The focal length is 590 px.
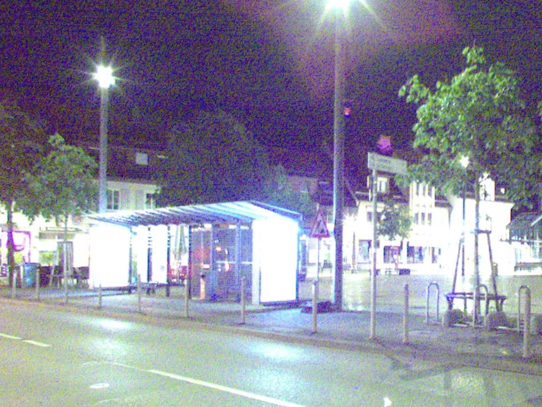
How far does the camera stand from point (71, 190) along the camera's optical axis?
25127mm

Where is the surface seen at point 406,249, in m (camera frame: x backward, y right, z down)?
(-55.78, 13.00, 4.26)

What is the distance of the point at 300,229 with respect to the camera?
1540 cm

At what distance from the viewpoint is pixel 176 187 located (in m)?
37.5

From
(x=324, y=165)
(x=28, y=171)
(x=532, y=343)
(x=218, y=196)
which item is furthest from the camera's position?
(x=324, y=165)

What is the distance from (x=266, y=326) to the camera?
1152 cm

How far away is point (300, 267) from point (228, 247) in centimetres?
368

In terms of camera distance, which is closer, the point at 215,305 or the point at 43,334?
the point at 43,334

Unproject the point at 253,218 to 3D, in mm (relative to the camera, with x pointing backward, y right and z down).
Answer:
(-15969, -422, 391)

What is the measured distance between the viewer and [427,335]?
387 inches

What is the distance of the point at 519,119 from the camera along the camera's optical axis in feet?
34.6

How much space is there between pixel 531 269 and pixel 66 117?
33557 mm

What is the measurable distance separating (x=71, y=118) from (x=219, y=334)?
37040mm

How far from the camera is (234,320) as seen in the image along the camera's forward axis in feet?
42.1

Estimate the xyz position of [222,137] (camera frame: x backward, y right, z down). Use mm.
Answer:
(-35982, -2729, -3743)

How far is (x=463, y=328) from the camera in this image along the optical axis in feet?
34.6

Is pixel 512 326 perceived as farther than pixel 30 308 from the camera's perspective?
No

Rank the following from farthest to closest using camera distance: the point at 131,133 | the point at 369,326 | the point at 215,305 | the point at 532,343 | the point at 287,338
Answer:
the point at 131,133 > the point at 215,305 > the point at 369,326 > the point at 287,338 > the point at 532,343

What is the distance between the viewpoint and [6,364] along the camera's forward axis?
8.24 m

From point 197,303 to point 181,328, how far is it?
531 centimetres

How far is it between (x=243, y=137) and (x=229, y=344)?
79.7ft

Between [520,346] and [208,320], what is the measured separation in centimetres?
670

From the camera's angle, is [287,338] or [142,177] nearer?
[287,338]
